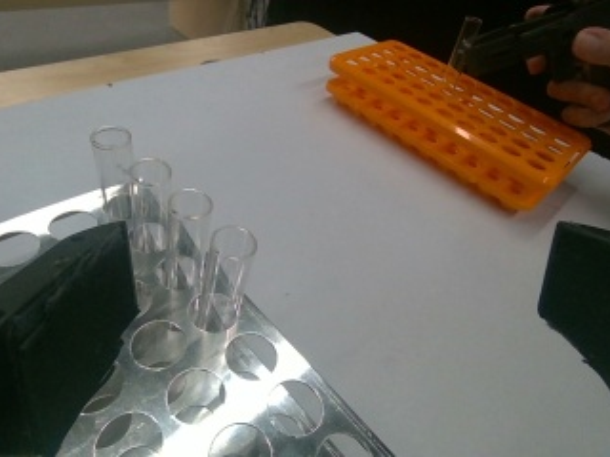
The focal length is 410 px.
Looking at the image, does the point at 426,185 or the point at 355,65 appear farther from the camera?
the point at 355,65

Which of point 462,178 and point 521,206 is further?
point 462,178

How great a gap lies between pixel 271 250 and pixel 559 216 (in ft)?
0.901

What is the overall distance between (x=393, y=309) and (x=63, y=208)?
196mm

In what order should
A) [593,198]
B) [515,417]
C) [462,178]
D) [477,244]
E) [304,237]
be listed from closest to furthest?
[515,417] → [304,237] → [477,244] → [462,178] → [593,198]

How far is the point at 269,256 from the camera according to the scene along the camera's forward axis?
0.911 feet

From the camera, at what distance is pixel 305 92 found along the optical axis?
45.9 cm

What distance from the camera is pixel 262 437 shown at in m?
0.128

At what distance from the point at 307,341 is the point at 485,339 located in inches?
4.57

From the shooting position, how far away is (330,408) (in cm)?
14.0

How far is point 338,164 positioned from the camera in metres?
0.371

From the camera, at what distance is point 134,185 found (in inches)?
5.86

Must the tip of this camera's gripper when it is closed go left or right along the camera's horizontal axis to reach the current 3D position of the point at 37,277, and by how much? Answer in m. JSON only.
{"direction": "left", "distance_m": 0.049}

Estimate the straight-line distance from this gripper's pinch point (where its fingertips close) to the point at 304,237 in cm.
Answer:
18.4

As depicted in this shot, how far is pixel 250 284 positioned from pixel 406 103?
0.234 meters

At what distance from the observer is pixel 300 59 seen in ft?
1.700

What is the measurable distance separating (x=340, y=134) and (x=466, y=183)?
0.419 ft

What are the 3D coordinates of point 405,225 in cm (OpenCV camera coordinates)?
(7.9, -0.2, 32.9)

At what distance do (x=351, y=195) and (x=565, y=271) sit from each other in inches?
10.32

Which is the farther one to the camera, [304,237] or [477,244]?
[477,244]

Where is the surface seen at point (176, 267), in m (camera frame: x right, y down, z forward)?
(-0.052, 0.016, 0.165)

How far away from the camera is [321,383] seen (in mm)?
146

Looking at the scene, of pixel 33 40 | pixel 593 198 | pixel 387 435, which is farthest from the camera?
pixel 33 40

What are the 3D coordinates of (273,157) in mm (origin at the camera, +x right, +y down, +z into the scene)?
(-27, -62, 359)

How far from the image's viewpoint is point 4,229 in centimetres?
16.2

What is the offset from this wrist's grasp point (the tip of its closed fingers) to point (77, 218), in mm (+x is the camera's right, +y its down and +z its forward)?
(-106, -11, 63)

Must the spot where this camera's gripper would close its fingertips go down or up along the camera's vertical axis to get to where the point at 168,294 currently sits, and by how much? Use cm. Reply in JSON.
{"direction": "down", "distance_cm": 1.9}
